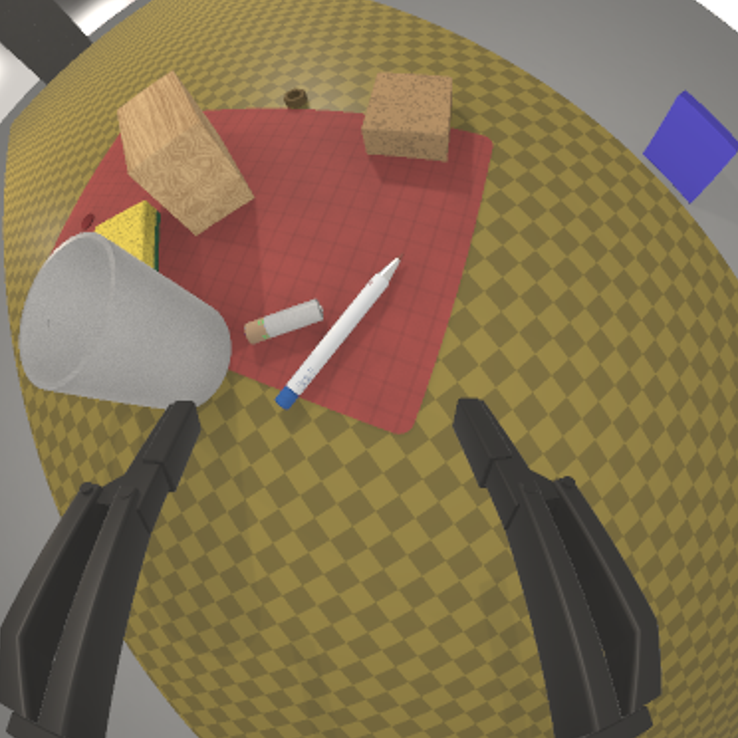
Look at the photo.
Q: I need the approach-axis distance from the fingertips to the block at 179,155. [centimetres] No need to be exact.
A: 12 cm.
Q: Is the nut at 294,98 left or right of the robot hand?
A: Left.
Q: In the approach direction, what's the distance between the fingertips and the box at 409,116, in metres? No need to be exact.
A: 0.16 m.
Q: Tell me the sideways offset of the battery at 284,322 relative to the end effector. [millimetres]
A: Left: 25 mm.
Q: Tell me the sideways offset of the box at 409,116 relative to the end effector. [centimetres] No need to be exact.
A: Right: 6 cm.
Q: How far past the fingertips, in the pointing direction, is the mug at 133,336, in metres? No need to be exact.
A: 0.03 m.
